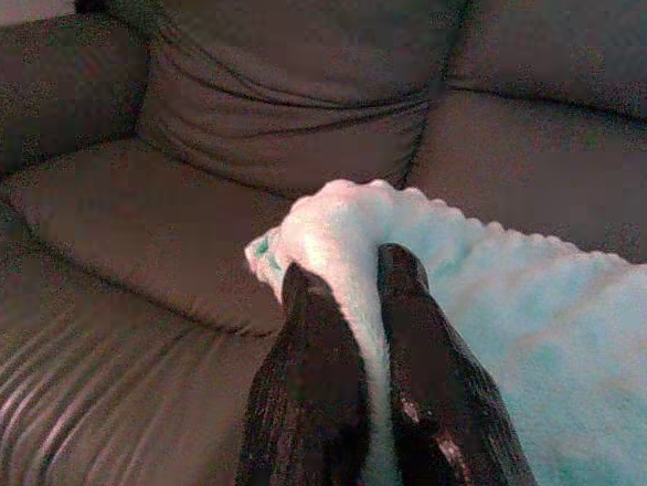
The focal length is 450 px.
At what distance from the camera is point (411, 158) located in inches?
28.57

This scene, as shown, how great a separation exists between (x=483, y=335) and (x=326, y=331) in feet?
0.17

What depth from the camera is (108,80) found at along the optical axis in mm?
817

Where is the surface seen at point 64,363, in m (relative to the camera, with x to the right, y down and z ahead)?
(-0.261, 0.122, 0.454)

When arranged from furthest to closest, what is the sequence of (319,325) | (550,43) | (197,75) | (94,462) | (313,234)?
1. (197,75)
2. (550,43)
3. (94,462)
4. (313,234)
5. (319,325)

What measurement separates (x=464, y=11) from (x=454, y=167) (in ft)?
0.73

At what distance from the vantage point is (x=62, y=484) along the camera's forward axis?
0.40m

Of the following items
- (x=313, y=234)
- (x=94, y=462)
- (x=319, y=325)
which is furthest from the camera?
(x=94, y=462)

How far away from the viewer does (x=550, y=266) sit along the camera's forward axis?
0.424 ft

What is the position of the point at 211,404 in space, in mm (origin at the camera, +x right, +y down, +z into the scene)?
(-107, 155, 432)

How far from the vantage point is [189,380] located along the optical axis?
452 millimetres

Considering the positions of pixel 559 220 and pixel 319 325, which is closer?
pixel 319 325

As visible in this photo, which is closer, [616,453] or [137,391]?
[616,453]

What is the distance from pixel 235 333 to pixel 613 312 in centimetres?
45.7

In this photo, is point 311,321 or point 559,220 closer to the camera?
point 311,321

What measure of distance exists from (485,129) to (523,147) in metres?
0.06

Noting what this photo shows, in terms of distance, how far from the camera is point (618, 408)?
8.6cm

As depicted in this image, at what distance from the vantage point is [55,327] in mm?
486

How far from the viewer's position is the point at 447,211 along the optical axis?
0.14m

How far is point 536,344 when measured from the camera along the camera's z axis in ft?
0.34

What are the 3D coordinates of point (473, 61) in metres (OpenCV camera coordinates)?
(0.219, -0.266, 0.653)

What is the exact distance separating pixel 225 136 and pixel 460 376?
744 millimetres

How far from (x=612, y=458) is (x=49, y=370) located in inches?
19.61
